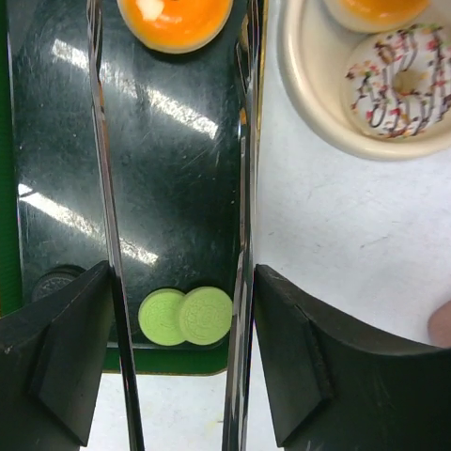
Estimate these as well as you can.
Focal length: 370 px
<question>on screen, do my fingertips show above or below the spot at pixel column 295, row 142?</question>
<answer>below</answer>
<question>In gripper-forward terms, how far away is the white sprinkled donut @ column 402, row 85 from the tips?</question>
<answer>12.8 cm</answer>
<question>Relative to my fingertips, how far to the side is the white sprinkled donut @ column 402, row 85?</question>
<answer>13.3 cm to the right</answer>
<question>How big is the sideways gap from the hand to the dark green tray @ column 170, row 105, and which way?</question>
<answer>1.1 cm to the left</answer>
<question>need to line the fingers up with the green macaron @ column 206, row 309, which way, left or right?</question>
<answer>right</answer>
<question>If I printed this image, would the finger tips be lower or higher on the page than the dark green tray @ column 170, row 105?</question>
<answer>lower</answer>
